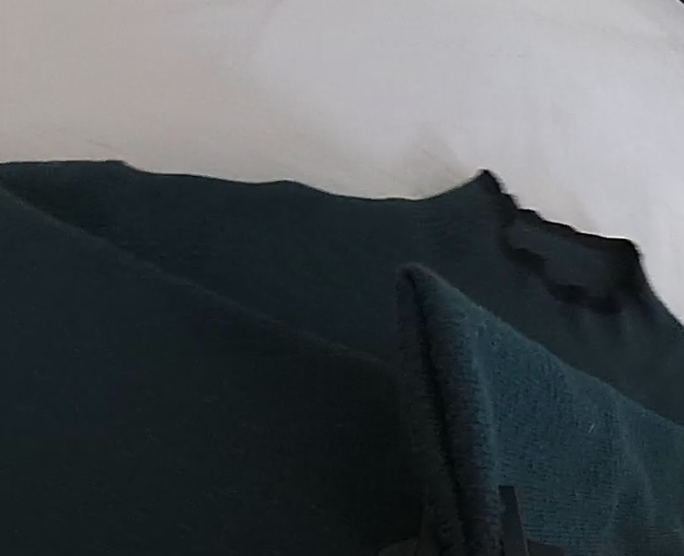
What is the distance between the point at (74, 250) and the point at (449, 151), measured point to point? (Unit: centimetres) approx. 17.7 cm
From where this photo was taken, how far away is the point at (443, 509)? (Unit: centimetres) approx. 9.6 cm
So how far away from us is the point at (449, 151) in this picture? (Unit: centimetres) approx. 25.2 cm
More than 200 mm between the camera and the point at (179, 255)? no
